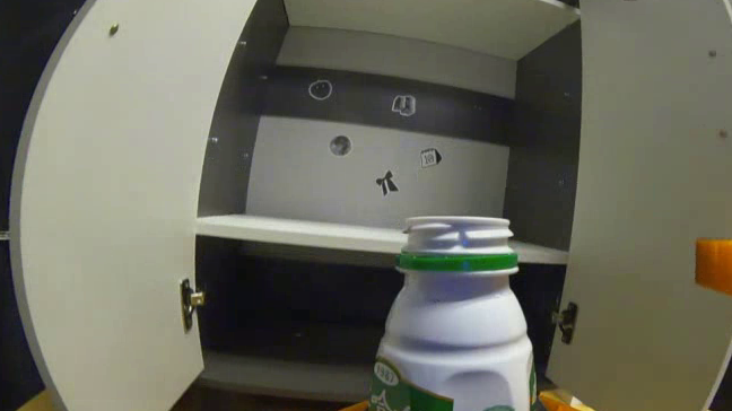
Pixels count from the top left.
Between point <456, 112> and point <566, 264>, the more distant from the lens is point <456, 112>.
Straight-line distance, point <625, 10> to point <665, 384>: five hundred fifteen millimetres.
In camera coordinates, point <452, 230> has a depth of one hundred one millimetres.
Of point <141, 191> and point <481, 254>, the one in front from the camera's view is point <481, 254>.
